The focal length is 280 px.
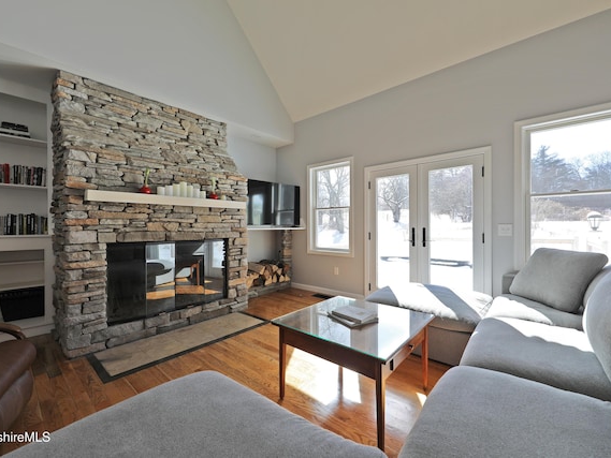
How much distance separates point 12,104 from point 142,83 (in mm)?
1367

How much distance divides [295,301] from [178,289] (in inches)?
62.9

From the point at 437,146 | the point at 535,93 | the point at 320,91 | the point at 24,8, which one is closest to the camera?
the point at 24,8

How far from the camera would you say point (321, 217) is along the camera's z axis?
4596mm

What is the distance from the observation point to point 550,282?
6.99 ft

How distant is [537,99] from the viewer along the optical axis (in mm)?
2690

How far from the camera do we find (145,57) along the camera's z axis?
2.97m

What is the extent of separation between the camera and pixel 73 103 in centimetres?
262

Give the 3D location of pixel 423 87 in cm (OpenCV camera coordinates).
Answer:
(145, -174, 341)

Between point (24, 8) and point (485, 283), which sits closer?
point (24, 8)

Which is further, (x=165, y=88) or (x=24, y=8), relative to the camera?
(x=165, y=88)

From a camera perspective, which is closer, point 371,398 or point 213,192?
point 371,398

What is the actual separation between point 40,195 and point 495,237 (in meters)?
4.96

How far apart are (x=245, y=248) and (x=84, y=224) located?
5.65 ft

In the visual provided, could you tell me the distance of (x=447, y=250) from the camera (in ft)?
10.7

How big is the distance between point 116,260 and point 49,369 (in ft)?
3.12

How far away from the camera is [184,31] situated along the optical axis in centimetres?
324

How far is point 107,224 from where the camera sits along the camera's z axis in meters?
2.65

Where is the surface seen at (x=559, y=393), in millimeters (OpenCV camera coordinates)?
(965, 622, 1039)

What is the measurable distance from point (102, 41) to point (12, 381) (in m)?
2.83

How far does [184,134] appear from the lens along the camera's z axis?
11.1ft

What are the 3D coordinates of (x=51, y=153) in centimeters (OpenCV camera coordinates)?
(-248, -74, 282)

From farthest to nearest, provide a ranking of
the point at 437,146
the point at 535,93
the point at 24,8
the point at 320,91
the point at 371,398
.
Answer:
the point at 320,91 > the point at 437,146 > the point at 535,93 > the point at 24,8 > the point at 371,398
